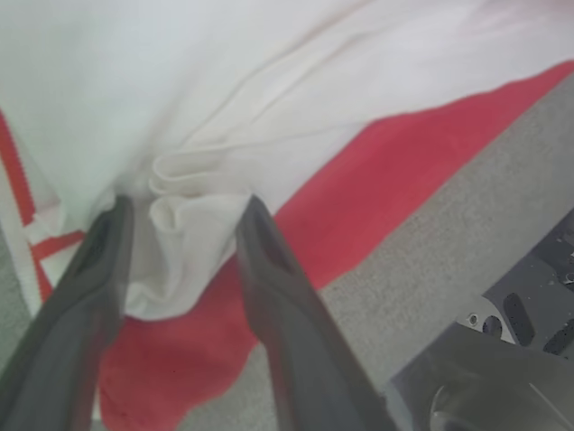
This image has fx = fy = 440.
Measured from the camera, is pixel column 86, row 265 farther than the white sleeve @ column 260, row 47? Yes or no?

no

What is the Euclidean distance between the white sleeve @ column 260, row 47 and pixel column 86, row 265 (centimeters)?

It comes to 6.6 cm.

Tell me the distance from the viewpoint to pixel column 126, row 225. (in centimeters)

I'd say 9.2 cm.

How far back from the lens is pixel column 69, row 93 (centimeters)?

Roughly 8.8 cm.

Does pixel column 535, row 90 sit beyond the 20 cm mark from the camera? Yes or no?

no

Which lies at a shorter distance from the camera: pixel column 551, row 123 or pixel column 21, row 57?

Should be pixel column 21, row 57.

